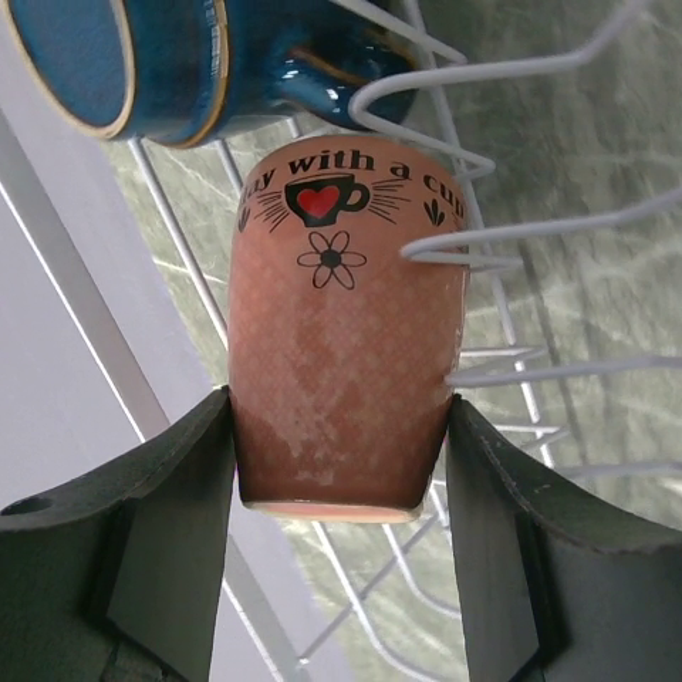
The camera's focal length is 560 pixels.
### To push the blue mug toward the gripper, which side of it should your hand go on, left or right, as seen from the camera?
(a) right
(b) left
(b)

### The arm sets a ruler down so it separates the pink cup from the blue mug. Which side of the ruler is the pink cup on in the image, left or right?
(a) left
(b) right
(b)

